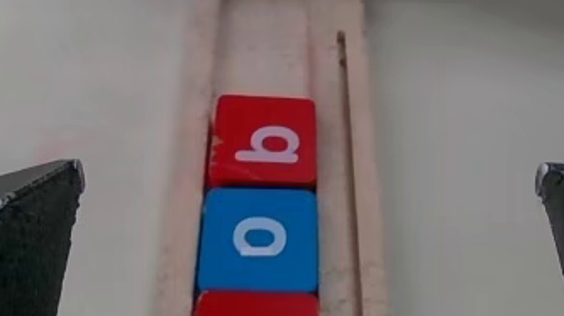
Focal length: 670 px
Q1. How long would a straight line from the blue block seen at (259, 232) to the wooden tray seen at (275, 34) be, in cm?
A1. 8.1 cm

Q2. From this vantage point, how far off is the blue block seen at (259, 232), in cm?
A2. 17.9 cm

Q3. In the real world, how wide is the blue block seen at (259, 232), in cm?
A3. 3.1 cm

